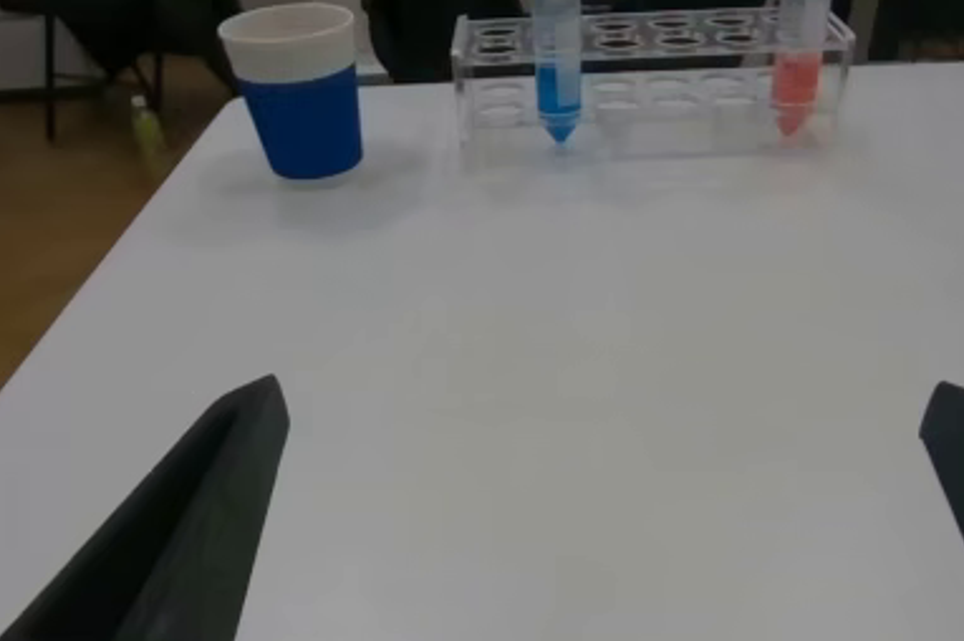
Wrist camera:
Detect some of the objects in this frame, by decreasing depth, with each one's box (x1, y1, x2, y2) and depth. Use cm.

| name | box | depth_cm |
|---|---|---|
| yellow bottle | [131, 93, 167, 172] | 213.7 |
| clear plastic tube rack | [452, 8, 855, 164] | 57.7 |
| blue and white cup | [217, 3, 363, 179] | 45.0 |

